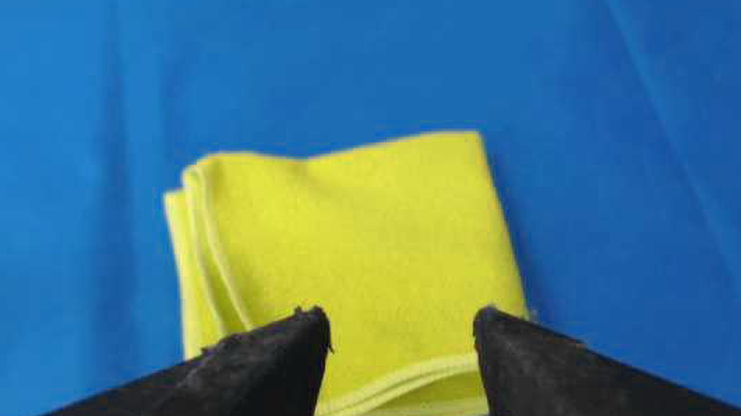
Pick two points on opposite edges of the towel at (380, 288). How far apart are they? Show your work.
Real size ~ 15.0 cm
Edge pixels: (182, 315), (520, 270)
Size in pixels = sqrt((520 - 182)**2 + (315 - 270)**2) = 341 px
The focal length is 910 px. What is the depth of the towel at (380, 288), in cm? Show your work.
Depth = focal length * real size / size in pixels = 910 * 15.0 / 341 = 40.0 cm
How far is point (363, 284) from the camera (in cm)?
39.8
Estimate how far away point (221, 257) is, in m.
0.401
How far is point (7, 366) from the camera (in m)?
0.396
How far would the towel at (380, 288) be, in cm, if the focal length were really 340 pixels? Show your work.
Depth = focal length * real size / size in pixels = 340 * 15.0 / 341 = 15.0 cm
